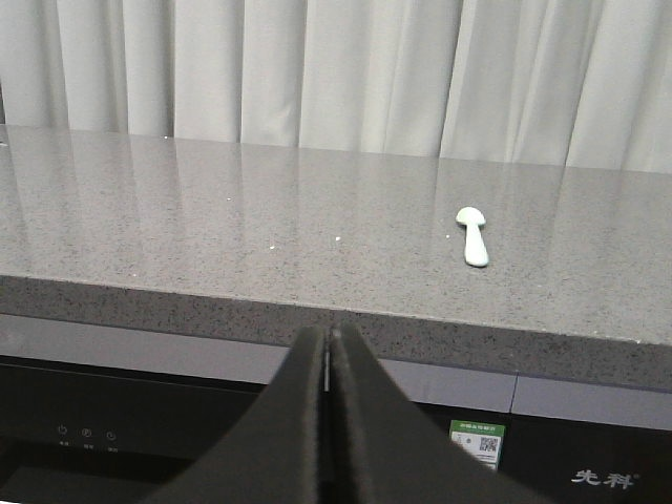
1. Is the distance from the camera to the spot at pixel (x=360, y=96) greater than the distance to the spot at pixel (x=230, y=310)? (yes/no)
Yes.
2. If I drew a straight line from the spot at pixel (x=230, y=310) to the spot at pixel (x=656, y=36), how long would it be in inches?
34.7
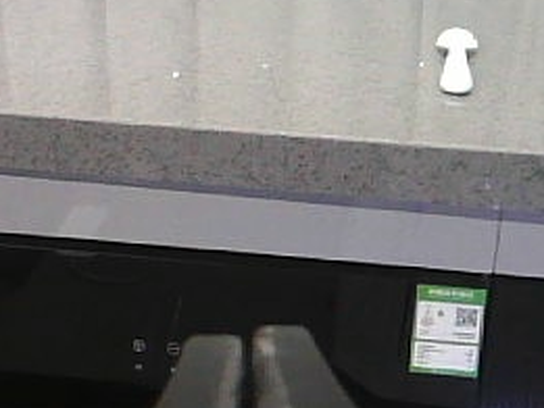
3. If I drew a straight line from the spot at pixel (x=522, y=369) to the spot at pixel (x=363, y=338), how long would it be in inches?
4.1
